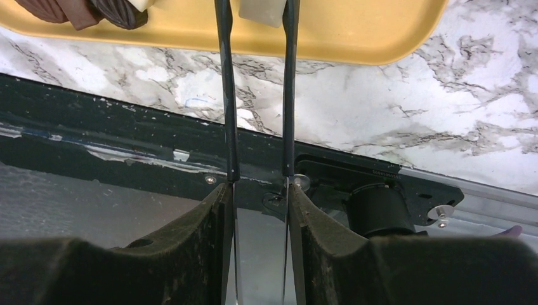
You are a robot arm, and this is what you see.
Q: which way does the tray @ <365, 32> need to move to get to the brown chocolate @ <127, 14>? left or right?
A: left
Q: Is the gripper's fingertip position short of the tray @ <365, 32> after moving 7cm forward? Answer yes or no.
A: yes
